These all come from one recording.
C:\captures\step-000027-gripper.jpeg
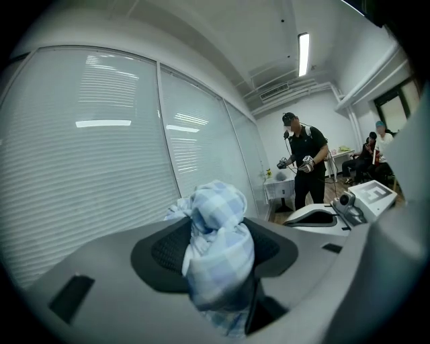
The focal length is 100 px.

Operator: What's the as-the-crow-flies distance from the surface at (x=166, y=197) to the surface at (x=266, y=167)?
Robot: 246 cm
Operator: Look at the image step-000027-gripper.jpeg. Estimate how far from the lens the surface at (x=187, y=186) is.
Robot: 58 cm
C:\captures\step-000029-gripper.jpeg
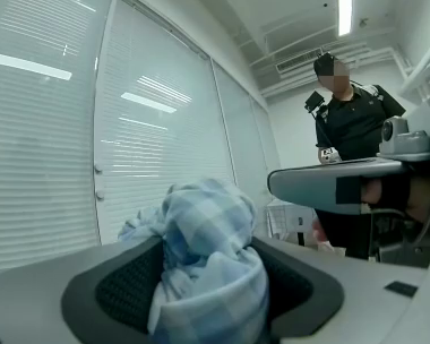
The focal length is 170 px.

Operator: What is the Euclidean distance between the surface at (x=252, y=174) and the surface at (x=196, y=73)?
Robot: 103 cm
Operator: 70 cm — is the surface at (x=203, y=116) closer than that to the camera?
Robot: No
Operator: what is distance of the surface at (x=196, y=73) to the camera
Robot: 116 cm
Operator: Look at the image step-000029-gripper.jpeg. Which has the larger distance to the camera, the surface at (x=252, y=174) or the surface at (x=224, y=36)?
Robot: The surface at (x=224, y=36)
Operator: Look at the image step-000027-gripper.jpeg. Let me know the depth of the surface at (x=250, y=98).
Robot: 249 cm
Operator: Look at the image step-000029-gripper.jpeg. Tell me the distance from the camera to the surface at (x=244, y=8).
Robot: 165 cm
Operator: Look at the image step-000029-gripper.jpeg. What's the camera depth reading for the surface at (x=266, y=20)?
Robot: 191 cm
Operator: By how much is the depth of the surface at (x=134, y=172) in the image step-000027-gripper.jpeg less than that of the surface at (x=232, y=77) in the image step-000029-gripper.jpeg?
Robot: 144 cm
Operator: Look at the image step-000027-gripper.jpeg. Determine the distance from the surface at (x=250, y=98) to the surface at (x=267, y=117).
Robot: 78 cm
